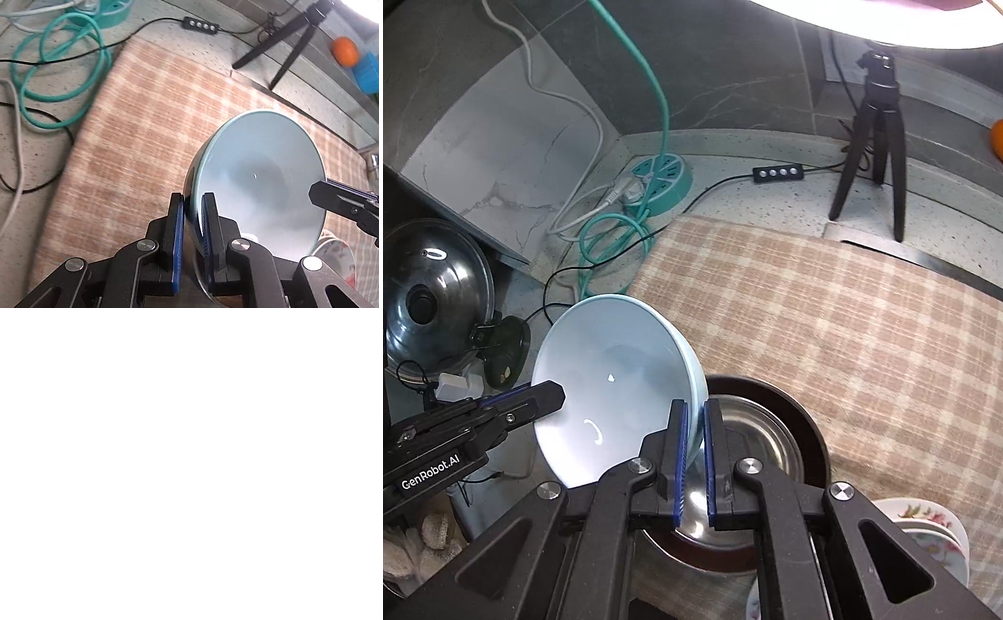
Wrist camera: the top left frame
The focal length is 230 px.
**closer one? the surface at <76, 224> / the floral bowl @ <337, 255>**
surface at <76, 224>

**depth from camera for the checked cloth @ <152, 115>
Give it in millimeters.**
270

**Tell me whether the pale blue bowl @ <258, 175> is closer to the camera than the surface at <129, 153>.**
yes

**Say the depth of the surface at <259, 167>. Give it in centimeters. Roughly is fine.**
16

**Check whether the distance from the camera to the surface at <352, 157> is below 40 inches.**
yes

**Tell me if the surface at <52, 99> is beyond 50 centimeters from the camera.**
no

